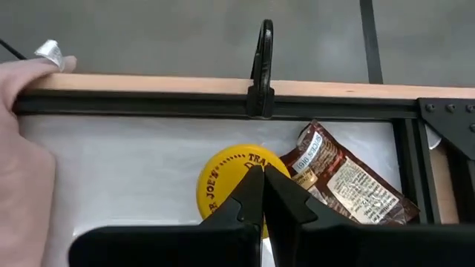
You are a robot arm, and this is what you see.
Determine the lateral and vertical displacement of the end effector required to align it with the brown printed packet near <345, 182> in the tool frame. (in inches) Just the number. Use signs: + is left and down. -3.4, 2.6
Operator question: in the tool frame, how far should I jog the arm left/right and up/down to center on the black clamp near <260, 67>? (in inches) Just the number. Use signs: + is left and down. -0.2, -1.4
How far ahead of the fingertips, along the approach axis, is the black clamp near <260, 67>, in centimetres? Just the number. 12.7
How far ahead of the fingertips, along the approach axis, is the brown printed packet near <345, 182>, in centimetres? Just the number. 9.8
